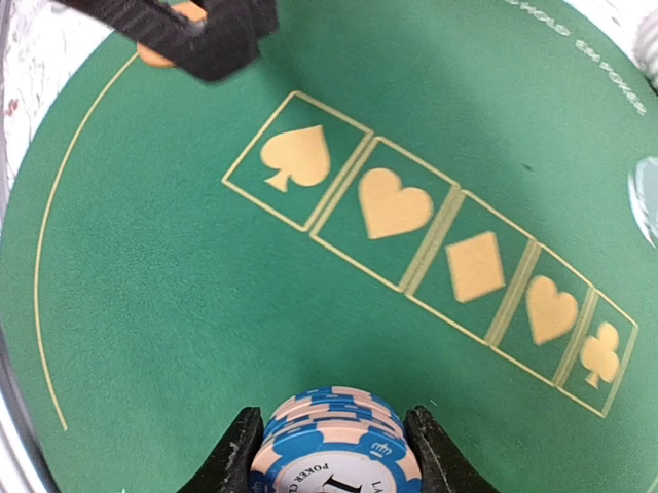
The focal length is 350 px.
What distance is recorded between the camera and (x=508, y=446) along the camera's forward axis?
0.416 feet

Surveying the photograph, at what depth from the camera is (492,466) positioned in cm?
12.5

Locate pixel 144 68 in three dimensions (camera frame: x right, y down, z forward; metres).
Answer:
(-0.100, -0.094, 0.153)

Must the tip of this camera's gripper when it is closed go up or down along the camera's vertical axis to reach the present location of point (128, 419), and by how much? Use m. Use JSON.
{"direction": "down", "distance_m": 0.023}

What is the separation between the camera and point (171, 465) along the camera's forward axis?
118 millimetres

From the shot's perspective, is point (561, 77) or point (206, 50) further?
point (561, 77)

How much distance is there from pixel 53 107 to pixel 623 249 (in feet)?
1.092

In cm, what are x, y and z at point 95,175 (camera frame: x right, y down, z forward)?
(-11.4, -3.4, 14.1)

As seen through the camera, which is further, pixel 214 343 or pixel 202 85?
pixel 202 85

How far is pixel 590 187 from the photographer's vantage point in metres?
0.154

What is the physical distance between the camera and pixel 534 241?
0.477ft

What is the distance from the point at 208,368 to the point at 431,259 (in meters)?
0.101

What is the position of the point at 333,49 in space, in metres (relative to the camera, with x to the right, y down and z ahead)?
(0.001, -0.099, 0.159)

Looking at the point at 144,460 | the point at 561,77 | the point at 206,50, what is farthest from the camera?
the point at 561,77

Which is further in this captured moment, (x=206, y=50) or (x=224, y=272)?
(x=224, y=272)

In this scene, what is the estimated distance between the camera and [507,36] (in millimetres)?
171

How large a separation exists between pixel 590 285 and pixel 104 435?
0.797 ft

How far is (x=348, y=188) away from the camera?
5.71 inches

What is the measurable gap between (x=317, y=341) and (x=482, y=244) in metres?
0.082

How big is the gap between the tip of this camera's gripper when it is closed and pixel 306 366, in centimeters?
3.9

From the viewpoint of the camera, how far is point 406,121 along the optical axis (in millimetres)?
153

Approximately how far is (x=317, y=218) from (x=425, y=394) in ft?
0.278

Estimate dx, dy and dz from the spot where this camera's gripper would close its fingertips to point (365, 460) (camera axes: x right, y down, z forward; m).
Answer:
(0.006, -0.007, -0.030)

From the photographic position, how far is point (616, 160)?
160mm

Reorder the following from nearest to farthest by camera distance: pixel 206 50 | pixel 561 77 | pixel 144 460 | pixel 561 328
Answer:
1. pixel 206 50
2. pixel 144 460
3. pixel 561 328
4. pixel 561 77

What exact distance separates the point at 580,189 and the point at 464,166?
7.2 centimetres

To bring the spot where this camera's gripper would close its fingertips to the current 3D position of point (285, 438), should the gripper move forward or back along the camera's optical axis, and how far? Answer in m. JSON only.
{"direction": "back", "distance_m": 0.029}
